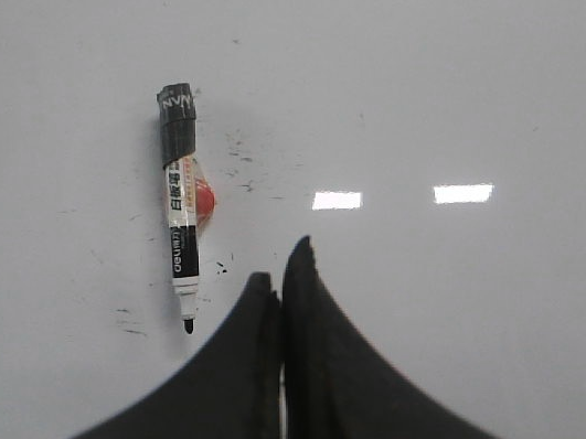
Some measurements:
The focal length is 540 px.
Where in the image can you see the whiteboard? Answer: <461, 68>
Can you measure the uncapped black marker at pixel <181, 205> to point <501, 376>? Answer in a sentence. Answer: The estimated distance from point <501, 376> to the uncapped black marker at pixel <181, 205> is 21.2 centimetres.
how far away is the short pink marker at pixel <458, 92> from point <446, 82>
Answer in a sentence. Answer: The camera can't see the short pink marker from here.
For this image, determine the depth of point <41, 169>. Tell me briefly. Answer: The scene depth at point <41, 169> is 32.2 centimetres.
